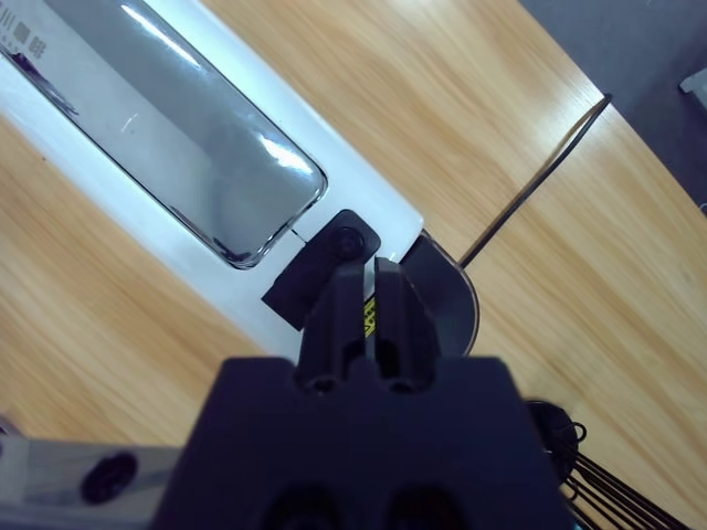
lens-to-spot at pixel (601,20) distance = 46 in
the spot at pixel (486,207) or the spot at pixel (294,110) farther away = The spot at pixel (486,207)
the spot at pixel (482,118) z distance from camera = 14 in
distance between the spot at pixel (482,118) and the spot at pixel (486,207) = 4 in
